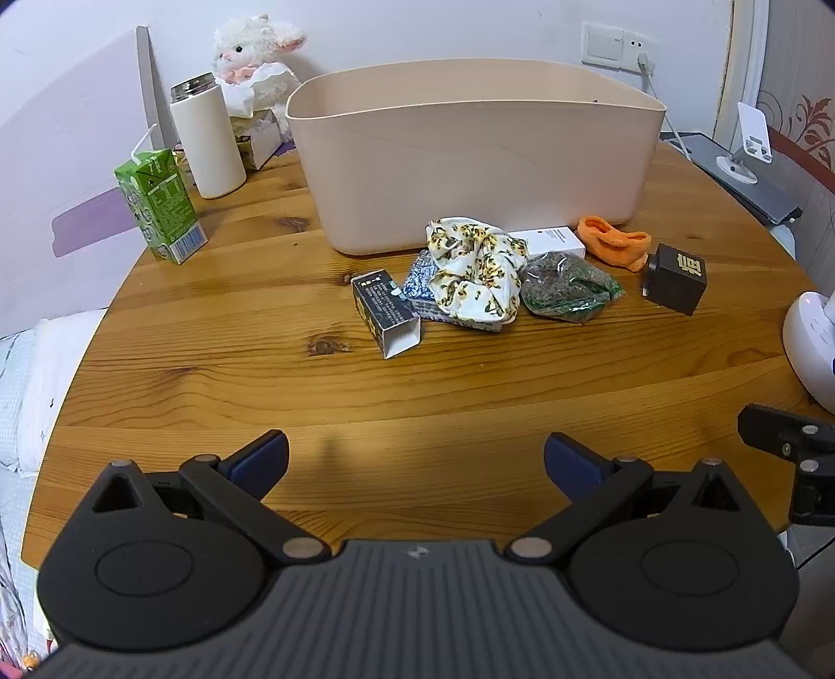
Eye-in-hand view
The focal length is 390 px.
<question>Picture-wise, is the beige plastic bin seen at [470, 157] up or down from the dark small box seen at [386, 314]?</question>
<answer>up</answer>
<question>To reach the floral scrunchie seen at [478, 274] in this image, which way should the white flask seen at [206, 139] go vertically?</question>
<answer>down</answer>
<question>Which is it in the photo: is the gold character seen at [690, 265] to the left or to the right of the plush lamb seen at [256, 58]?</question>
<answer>right</answer>
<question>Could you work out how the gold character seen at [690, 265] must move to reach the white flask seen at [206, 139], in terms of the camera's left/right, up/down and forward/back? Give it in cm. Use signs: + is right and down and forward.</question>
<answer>[-43.3, -17.5, +12.9]</answer>
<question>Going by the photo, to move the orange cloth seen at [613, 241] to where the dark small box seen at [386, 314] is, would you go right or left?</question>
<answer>left</answer>
